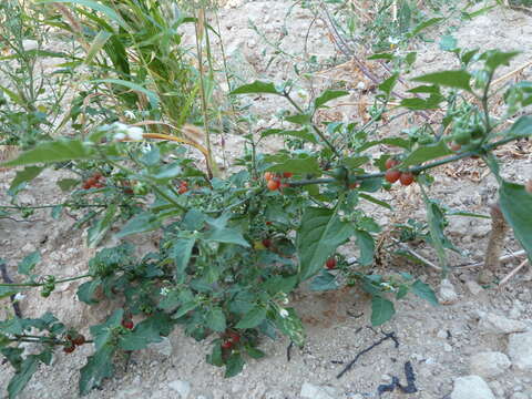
The real-world length of the green leaf seen at (319, 238) comes to approximately 4.6 centimetres.
The real-world length of the white stone seen at (500, 325) comes to approximately 3.1 centimetres.
The camera sees the white stone seen at (500, 325) at a depth of 46.7 centimetres.
The distance between the camera and the plant stem seen at (412, 169) comes out to 42.1 centimetres.
